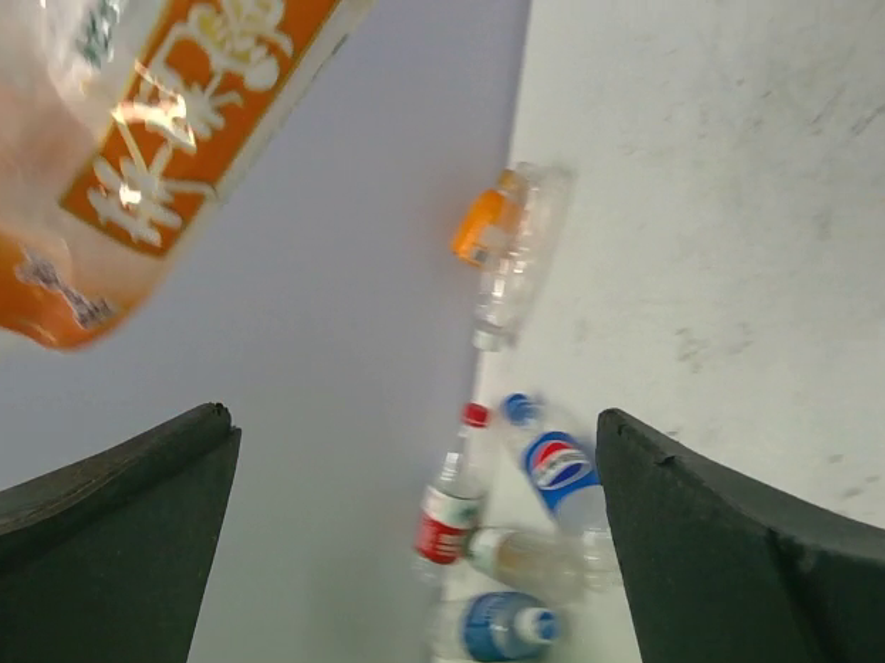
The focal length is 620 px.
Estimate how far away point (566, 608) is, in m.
0.57
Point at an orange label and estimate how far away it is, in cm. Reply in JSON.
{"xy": [229, 43], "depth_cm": 9.9}
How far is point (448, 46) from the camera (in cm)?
75.3
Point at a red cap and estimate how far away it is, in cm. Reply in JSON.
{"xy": [475, 415], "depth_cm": 70.7}
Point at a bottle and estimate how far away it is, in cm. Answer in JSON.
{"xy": [451, 510], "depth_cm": 71.4}
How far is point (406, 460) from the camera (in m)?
0.78
